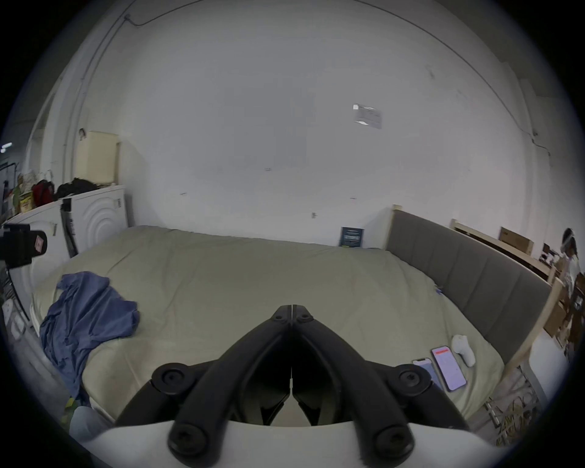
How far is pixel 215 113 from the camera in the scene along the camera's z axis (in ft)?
3.147

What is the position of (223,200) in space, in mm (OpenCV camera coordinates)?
(-491, -237, 1151)

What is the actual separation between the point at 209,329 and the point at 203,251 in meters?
0.537

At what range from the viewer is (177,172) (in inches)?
42.20

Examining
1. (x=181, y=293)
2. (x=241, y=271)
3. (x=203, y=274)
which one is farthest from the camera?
(x=241, y=271)

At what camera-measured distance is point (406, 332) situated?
1.392 ft

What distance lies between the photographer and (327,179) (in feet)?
3.720

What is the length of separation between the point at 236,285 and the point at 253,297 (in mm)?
93

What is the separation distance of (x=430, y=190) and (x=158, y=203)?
2.293m

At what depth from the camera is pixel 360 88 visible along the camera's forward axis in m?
0.924

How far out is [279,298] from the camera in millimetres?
574

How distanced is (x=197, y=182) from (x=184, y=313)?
39.03 inches

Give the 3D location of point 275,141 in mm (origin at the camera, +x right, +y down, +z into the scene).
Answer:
(-115, -620, 1048)

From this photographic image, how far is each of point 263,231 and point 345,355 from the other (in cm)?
119.0

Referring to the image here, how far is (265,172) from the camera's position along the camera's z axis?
43.61 inches

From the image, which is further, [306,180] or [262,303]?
[306,180]

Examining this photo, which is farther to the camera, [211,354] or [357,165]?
[357,165]

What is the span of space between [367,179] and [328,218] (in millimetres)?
407

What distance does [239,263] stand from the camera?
78.2cm

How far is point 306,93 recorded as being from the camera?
0.945m

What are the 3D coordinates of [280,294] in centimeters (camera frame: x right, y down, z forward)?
(-4.5, 21.6, 59.5)

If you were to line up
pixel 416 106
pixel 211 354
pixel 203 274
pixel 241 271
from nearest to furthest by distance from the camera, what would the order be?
pixel 211 354 → pixel 203 274 → pixel 241 271 → pixel 416 106

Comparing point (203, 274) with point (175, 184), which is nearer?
point (203, 274)
